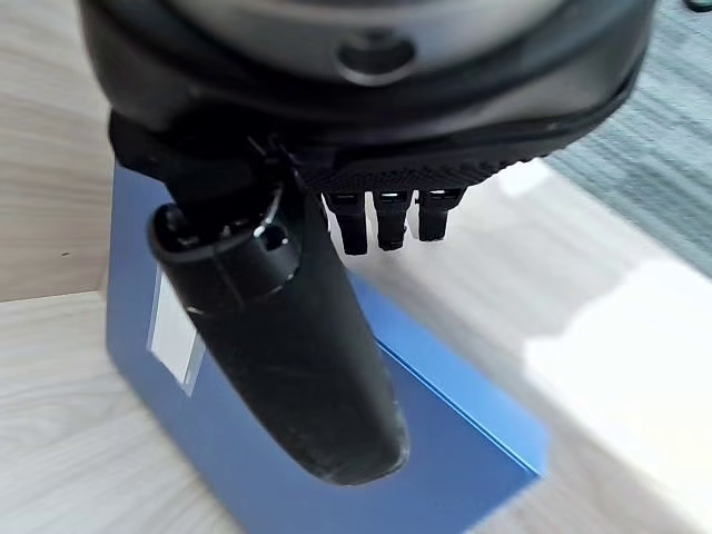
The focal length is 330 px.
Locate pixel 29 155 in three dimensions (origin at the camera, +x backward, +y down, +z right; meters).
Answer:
(-0.235, -0.086, -0.228)

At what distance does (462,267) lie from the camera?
204mm

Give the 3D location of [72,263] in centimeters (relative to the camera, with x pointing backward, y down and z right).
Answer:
(-33.8, -1.5, -28.1)

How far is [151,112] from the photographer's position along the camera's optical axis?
50 mm

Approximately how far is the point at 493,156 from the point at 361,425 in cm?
6.2

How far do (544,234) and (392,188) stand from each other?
0.142m

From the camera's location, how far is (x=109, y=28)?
0.138 feet

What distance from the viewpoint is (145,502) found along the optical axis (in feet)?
0.847

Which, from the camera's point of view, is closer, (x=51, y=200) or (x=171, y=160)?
(x=171, y=160)

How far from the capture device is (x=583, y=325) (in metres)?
0.177

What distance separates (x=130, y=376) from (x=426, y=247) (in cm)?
26.6

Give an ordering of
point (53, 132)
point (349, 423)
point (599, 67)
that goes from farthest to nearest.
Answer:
point (53, 132) → point (349, 423) → point (599, 67)

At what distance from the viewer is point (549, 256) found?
0.181 m

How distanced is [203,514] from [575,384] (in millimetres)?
286

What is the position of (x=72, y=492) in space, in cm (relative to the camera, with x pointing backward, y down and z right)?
(-24.1, 15.4, -20.3)

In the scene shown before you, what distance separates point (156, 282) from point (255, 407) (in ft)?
0.666

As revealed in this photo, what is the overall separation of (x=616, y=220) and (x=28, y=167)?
373 mm

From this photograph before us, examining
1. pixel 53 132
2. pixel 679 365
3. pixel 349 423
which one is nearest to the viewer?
pixel 349 423

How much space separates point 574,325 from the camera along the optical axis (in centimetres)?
17.9

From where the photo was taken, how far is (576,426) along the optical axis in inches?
7.23

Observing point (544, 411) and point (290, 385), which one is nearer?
point (290, 385)

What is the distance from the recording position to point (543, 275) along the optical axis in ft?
0.600

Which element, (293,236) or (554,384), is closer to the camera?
(293,236)
